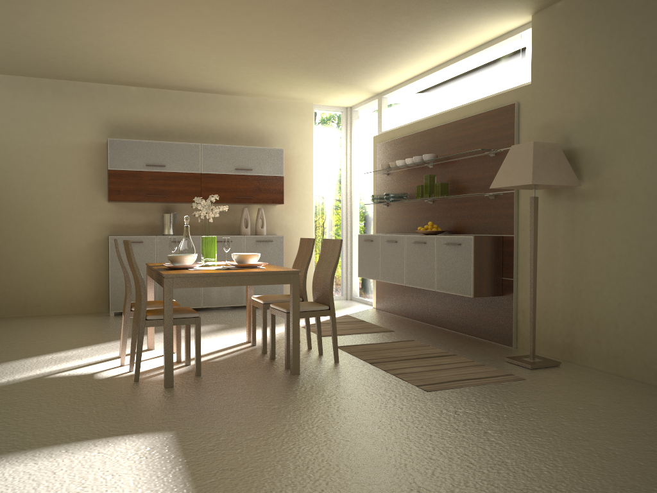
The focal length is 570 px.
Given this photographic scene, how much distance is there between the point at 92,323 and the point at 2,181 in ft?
7.00

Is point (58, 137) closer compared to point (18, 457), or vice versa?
point (18, 457)

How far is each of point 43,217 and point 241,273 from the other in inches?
170

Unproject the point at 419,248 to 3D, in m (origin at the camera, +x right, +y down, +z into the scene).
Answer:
(0.97, 0.02, 6.11)

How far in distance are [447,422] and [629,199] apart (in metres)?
2.22

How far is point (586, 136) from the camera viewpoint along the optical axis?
14.8 ft

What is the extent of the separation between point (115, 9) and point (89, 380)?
3121mm

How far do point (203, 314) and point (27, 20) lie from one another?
150 inches

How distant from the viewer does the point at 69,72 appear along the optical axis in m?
6.89

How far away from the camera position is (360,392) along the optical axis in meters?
3.83

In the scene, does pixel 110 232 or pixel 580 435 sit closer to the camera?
pixel 580 435

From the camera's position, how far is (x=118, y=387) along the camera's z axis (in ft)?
13.0

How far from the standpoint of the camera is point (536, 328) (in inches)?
198

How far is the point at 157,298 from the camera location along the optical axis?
7.41 meters

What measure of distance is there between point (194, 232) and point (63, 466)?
545 cm

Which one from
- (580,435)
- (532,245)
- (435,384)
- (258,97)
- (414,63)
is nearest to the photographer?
(580,435)

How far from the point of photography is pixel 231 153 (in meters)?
7.74

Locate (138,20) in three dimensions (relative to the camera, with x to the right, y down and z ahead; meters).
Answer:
(-1.72, -2.05, 5.16)

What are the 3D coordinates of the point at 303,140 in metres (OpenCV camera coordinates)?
(-0.38, -1.58, 8.49)

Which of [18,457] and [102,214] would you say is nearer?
[18,457]

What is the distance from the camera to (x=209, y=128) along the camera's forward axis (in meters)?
7.95

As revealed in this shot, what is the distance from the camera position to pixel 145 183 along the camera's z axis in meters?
7.32

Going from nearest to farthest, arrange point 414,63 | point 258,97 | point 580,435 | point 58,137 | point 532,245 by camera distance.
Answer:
point 580,435
point 532,245
point 414,63
point 58,137
point 258,97
